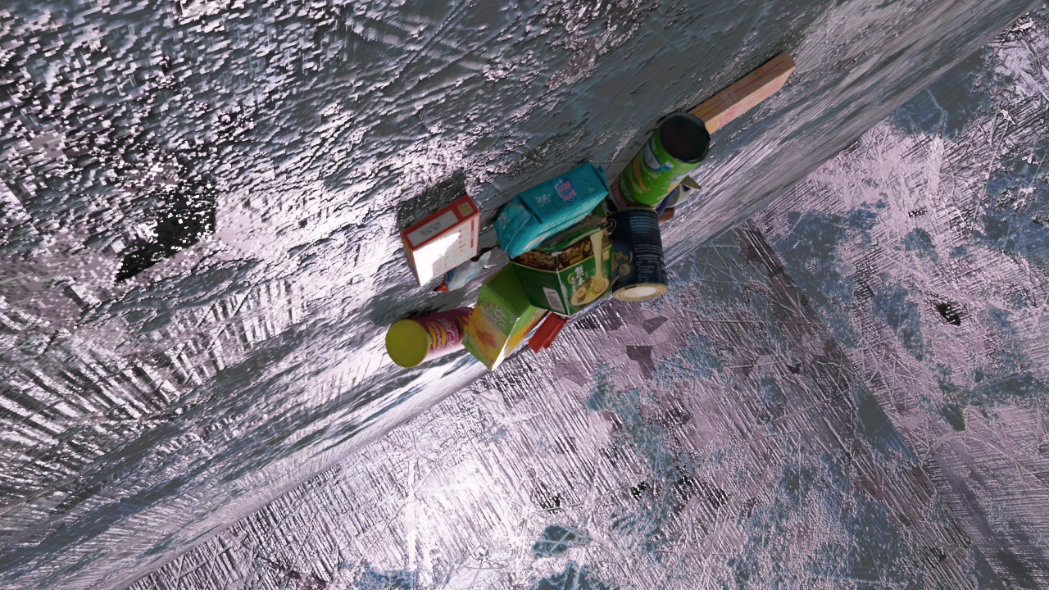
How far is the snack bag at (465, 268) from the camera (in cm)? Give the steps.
Opposite edges: (435, 288), (494, 247)
Actual size ≈ 9.2 cm
Size in pixels = √((494 − 435)² + (288 − 247)²) = 72 px
Focal length ≈ 750 px
Distance = focal length × actual size / size in pixels = 750 × 9.2 / 72 = 95.8 cm
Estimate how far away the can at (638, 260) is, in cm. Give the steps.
Opposite edges: (635, 208), (640, 301)
Actual size ≈ 12.5 cm
Size in pixels = √((640 − 635)² + (301 − 208)²) = 93 px
Distance = focal length × actual size / size in pixels = 750 × 12.5 / 93 = 100.8 cm
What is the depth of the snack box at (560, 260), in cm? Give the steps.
Opposite edges: (524, 292), (612, 242)
Actual size ≈ 13.0 cm
Size in pixels = √((612 − 524)² + (292 − 242)²) = 101 px
Distance = focal length × actual size / size in pixels = 750 × 13.0 / 101 = 96.5 cm
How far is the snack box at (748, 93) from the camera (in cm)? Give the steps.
Opposite edges: (701, 120), (794, 61)
Actual size ≈ 14.3 cm
Size in pixels = √((794 − 701)² + (120 − 61)²) = 110 px
Distance = focal length × actual size / size in pixels = 750 × 14.3 / 110 = 97.5 cm
